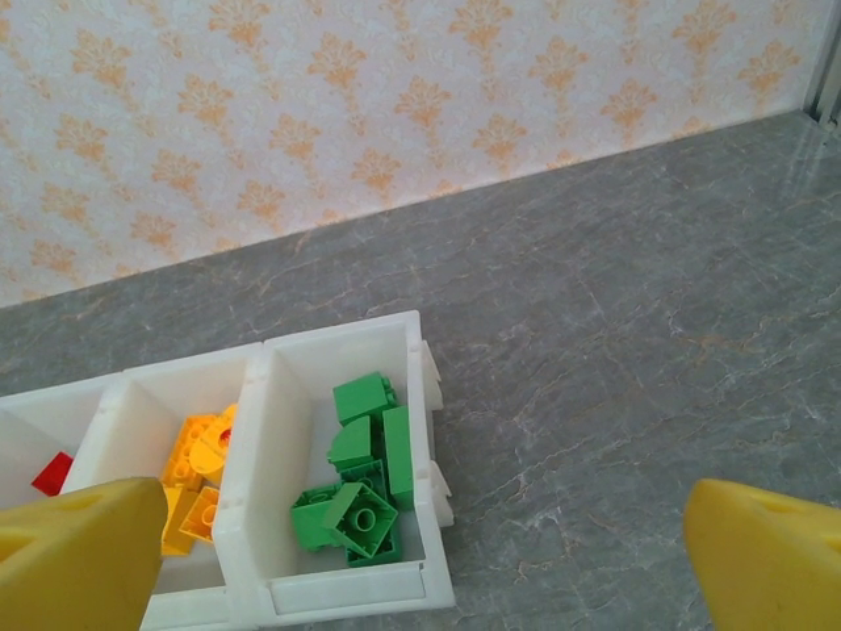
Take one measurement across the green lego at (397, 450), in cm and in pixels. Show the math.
True span ≈ 6.8 cm
Endpoints: (395, 409), (402, 510)
Apparent span = sqrt((402 - 395)^2 + (510 - 409)^2) = 101 px
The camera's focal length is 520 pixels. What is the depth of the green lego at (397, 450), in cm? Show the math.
Distance = focal length * true span / apparent span = 520 * 6.8 / 101 = 35.0 cm
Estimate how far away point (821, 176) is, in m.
0.47
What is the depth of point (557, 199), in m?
0.53
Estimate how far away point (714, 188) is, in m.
0.49
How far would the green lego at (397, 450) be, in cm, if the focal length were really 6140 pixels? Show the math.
Distance = focal length * true span / apparent span = 6140 * 6.8 / 101 = 413.4 cm
